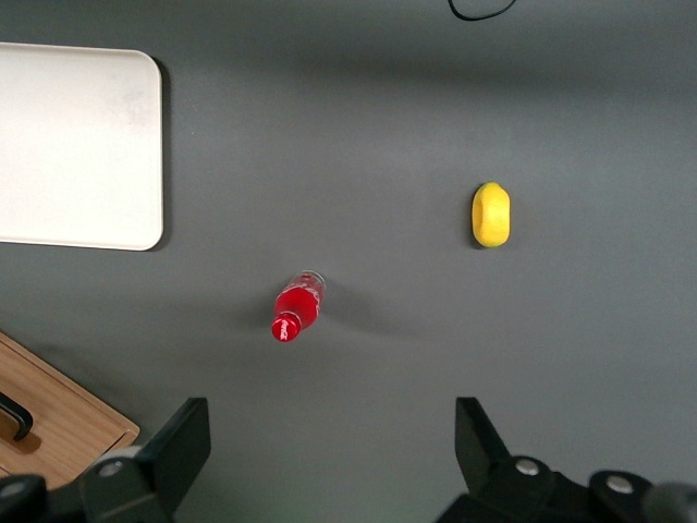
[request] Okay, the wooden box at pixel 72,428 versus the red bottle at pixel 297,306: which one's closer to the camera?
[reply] The red bottle
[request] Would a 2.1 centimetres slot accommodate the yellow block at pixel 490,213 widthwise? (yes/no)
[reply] No
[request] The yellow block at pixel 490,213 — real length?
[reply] 8.6 centimetres
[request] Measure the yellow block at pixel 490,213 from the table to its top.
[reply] 5.0 centimetres
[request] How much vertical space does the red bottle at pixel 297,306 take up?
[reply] 18.9 centimetres
